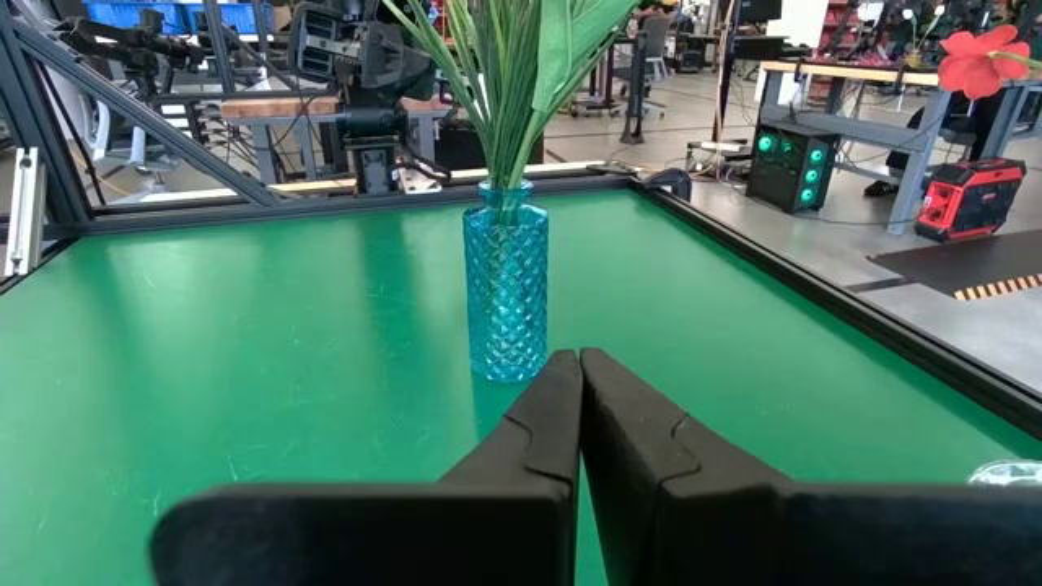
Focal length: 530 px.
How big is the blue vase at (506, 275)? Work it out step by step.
True size ≈ 13.0 cm
Edges: (506, 191), (506, 381)
Size in the image = 381 - 191 = 190 px
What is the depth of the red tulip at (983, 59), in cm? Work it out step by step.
True size ≈ 3.6 cm
Edges: (979, 36), (989, 95)
Size in the image = √((989 - 979)² + (95 - 36)²) = 60 px
Depth = focal length · true size / size in the image = 530 · 3.6 / 60 = 31.8 cm
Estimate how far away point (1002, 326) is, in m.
1.989
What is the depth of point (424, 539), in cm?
3.4
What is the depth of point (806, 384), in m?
0.360
